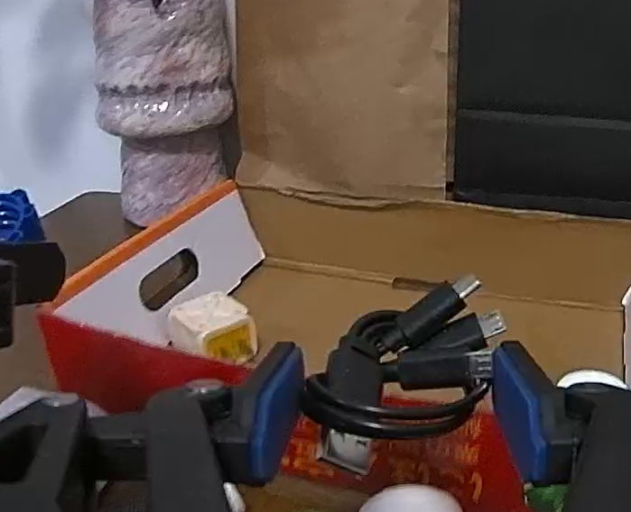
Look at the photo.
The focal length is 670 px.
1. Who's farther from the camera here, the spot at pixel (x=51, y=74) or the spot at pixel (x=402, y=119)?
The spot at pixel (x=51, y=74).
2. Report the depth value at the spot at pixel (x=346, y=100).
Around 0.557 m.
3. Which is closer: the spot at pixel (x=548, y=139), the spot at pixel (x=140, y=50)?
The spot at pixel (x=548, y=139).
4. how far is the spot at pixel (x=51, y=74) from the spot at pixel (x=576, y=101) in real life
Around 0.596 m.
5. How far is the spot at pixel (x=281, y=159) from where the picture was taken?
Around 0.612 m.
6. Less than 0.7 m between the lens and the spot at pixel (x=576, y=101)? (Y/N)
Y.
7. What's the 3D distance the spot at pixel (x=346, y=100) to the spot at pixel (x=140, y=50)?
Around 0.184 m.
